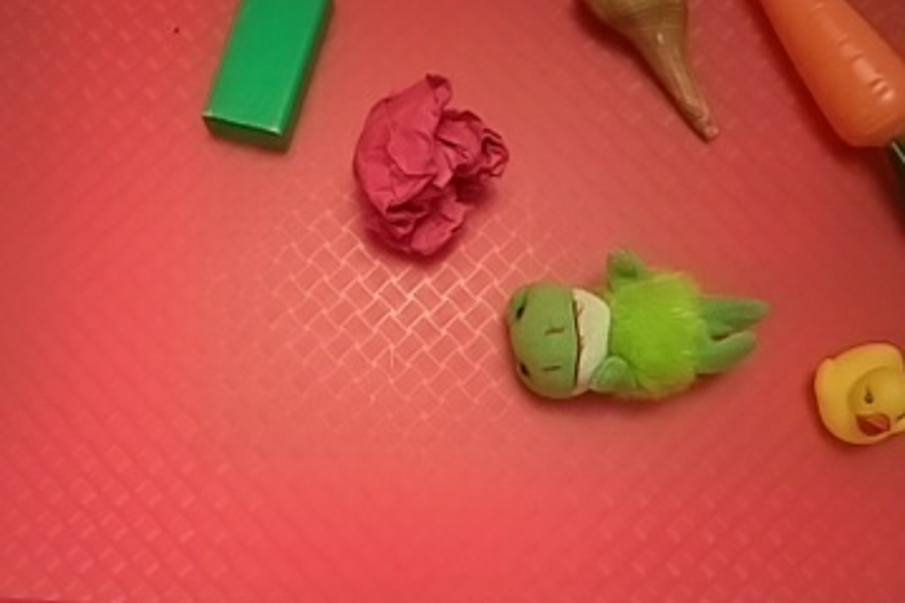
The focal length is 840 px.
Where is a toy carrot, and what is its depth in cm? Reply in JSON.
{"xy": [830, 34], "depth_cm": 26.6}
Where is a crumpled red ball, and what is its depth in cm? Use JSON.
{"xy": [427, 167], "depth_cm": 25.1}
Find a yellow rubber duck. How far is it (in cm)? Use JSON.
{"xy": [868, 394], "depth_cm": 25.4}
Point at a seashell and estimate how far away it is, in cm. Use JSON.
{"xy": [649, 13], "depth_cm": 26.9}
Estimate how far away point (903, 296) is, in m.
0.28
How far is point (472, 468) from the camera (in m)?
0.28
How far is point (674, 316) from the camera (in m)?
0.25
